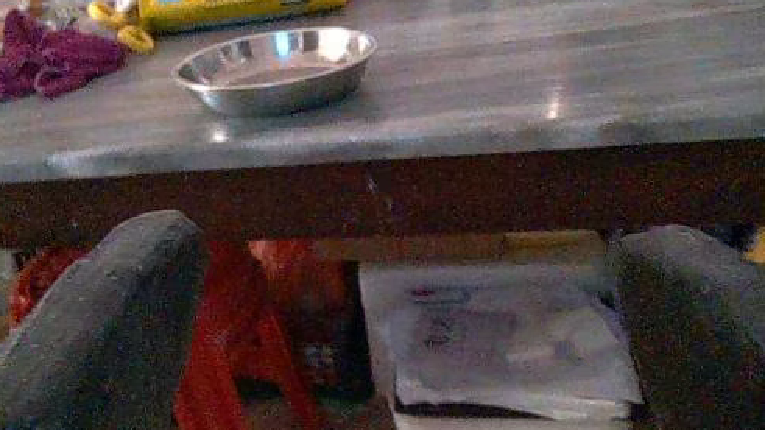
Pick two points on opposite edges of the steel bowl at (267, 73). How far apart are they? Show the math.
Actual size ≈ 13.2 cm
Endpoints: (185, 89), (370, 55)
Size in pixels = √((370 − 185)² + (89 − 55)²) = 188 px
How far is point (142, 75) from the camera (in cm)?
59.5
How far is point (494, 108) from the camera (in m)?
0.403
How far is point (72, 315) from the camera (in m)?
0.068
